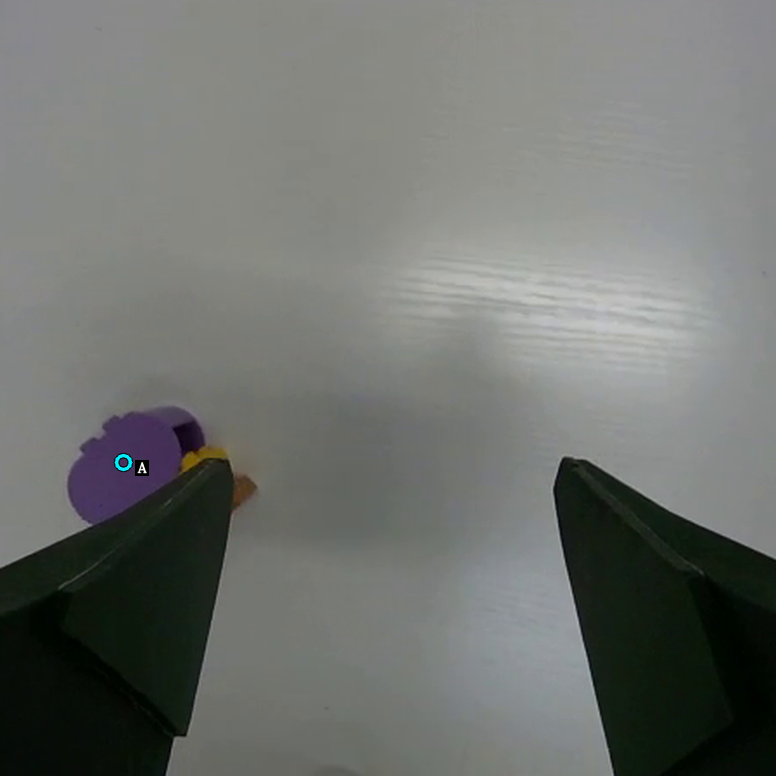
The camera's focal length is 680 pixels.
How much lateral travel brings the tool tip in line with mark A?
Best guess: 12.8 cm left.
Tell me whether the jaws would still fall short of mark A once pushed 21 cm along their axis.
no
